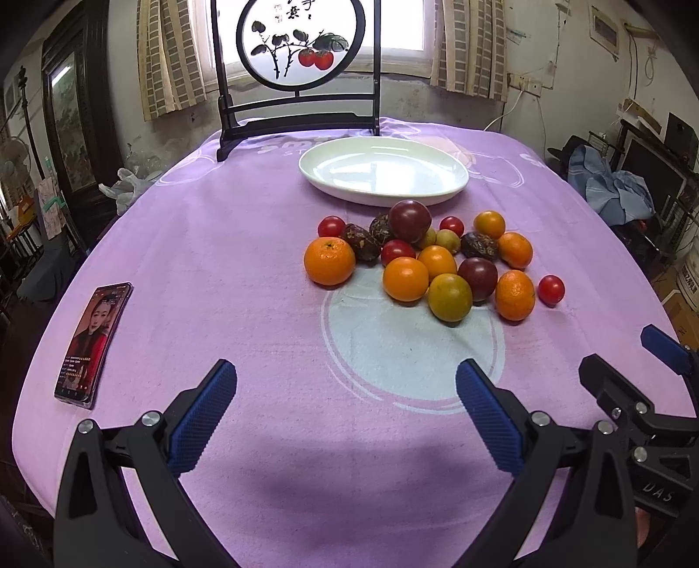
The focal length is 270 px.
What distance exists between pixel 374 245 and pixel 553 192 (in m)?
0.43

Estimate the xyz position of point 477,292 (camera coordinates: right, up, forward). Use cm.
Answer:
(11.6, -0.4, 21.6)

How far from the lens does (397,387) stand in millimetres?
179

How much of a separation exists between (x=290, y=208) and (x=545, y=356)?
1.103 feet

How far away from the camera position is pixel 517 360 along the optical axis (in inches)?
7.34

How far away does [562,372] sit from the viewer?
17.1 cm

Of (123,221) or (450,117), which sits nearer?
(123,221)

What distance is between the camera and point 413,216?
239mm

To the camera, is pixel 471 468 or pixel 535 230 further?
pixel 535 230

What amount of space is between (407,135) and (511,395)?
60.5cm

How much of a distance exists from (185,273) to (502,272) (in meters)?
0.35

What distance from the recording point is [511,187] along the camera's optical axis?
384mm

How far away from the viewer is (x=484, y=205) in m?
0.35

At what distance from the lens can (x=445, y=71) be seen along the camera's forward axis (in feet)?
2.46

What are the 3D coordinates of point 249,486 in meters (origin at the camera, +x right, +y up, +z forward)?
(-0.062, -0.129, 0.131)

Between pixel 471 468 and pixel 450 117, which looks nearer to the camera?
pixel 471 468

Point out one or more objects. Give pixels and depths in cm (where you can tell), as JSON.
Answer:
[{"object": "dark wrinkled fruit", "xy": [361, 241], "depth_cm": 24.1}, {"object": "outlying orange", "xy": [329, 261], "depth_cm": 22.7}, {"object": "phone", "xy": [94, 343]}, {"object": "table", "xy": [183, 244], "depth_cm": 29.6}]

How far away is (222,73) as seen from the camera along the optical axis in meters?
0.41
